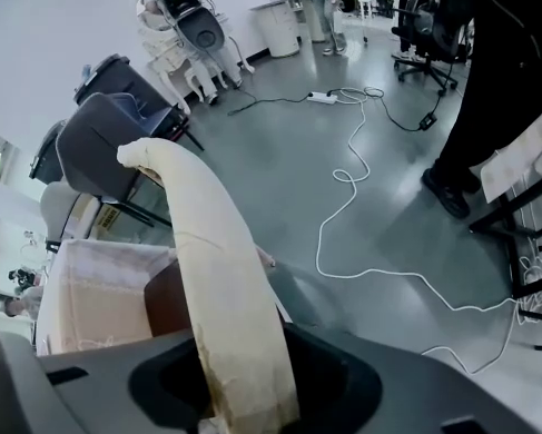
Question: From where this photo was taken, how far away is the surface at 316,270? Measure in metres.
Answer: 0.683m

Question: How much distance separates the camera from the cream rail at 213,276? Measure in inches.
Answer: 2.8in

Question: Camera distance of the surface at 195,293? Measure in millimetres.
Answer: 65mm

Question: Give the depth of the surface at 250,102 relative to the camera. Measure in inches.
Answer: 57.2in

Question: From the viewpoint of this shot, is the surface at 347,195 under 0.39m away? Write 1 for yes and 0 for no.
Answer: 0

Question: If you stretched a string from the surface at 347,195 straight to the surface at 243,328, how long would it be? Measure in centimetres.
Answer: 84.6cm

